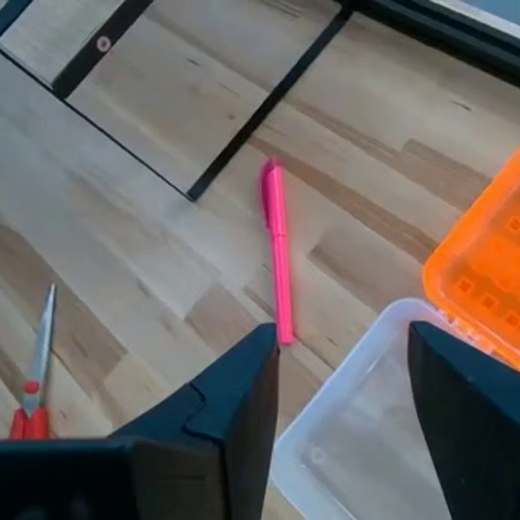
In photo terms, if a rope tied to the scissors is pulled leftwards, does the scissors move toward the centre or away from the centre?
Away from the centre

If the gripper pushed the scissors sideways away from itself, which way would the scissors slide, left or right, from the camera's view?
Left

